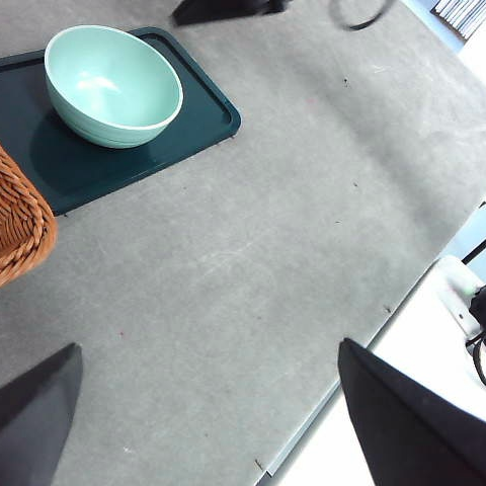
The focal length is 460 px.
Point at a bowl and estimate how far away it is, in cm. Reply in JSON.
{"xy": [115, 90], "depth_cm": 46.1}
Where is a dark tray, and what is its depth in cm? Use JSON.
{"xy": [75, 171], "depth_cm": 40.3}
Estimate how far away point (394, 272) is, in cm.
50.9
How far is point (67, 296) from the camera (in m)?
0.349
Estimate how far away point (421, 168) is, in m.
0.633
